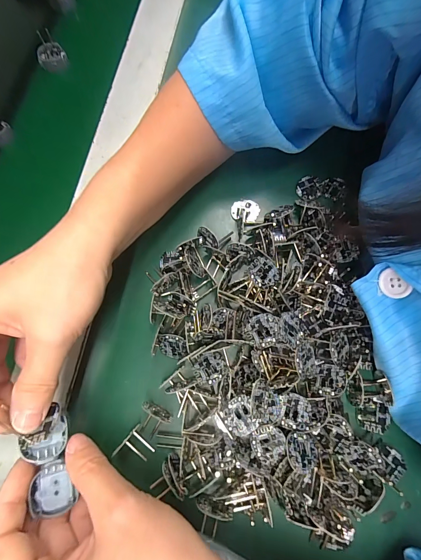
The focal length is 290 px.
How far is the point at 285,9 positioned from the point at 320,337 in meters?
0.216

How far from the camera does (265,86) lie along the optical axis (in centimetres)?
21.1

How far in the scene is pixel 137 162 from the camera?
7.36 inches

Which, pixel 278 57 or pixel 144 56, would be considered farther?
pixel 144 56

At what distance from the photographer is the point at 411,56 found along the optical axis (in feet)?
0.505

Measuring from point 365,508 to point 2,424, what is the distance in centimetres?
21.3

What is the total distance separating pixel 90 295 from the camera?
16.3 centimetres

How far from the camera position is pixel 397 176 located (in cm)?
18.2

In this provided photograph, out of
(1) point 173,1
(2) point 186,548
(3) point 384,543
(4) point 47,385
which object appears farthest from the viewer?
(1) point 173,1

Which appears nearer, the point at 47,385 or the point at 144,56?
the point at 47,385

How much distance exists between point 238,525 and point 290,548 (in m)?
0.034

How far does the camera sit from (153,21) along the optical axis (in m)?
0.337

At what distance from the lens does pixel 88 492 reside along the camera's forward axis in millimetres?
149

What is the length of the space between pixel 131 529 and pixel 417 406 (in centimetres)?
17.9

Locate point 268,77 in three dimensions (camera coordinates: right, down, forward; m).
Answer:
(0.041, -0.143, 0.205)

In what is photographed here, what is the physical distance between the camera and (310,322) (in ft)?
0.736

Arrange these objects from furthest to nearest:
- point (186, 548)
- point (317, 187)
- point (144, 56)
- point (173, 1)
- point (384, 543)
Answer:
1. point (173, 1)
2. point (144, 56)
3. point (317, 187)
4. point (384, 543)
5. point (186, 548)

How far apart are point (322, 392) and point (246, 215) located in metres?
0.150

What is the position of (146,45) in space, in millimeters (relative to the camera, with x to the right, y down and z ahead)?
(-70, -256, 318)

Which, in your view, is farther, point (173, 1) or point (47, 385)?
point (173, 1)

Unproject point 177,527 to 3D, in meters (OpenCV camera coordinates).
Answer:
(-0.016, 0.120, 0.141)

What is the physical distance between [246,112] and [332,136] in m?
0.092

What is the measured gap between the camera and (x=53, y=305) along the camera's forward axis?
15.1cm
